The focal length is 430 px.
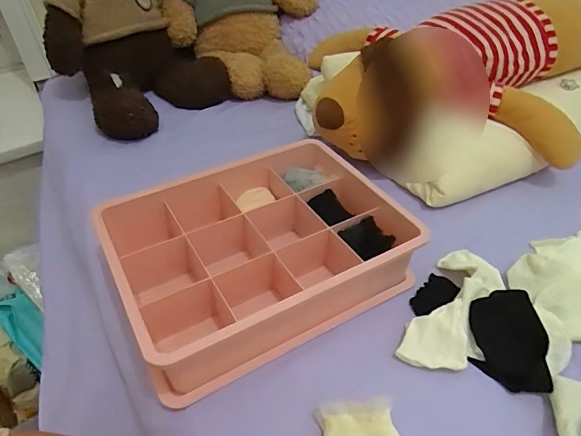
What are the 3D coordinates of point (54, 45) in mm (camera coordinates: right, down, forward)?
(-397, -290, 716)

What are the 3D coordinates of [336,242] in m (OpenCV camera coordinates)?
(0.052, 0.028, 0.475)

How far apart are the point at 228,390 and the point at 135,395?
104 millimetres

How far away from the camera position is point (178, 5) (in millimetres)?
813

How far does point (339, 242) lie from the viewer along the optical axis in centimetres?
47.6

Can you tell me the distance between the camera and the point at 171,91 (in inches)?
32.04

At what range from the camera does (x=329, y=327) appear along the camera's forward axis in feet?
1.44

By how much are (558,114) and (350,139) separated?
0.918ft

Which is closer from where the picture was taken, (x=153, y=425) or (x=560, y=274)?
(x=153, y=425)

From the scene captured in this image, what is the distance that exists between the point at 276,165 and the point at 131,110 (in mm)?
253

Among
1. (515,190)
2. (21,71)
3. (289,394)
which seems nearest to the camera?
(289,394)

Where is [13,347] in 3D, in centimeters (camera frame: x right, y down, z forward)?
(-47.5, 22.2, 72.9)

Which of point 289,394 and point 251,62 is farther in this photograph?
point 251,62

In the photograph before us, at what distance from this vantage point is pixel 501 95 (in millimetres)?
598

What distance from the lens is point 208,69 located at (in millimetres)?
804

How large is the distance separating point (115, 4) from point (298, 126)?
0.36m

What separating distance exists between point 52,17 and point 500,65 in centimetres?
70.7

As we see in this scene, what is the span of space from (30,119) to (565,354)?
0.92 metres

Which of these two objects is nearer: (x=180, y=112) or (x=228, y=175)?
(x=228, y=175)

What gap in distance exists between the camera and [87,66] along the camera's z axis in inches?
28.87

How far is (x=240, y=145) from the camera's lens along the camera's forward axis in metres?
0.72

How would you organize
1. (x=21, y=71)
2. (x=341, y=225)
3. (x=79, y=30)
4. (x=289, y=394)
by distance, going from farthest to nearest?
(x=21, y=71)
(x=79, y=30)
(x=341, y=225)
(x=289, y=394)

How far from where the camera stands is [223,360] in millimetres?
376
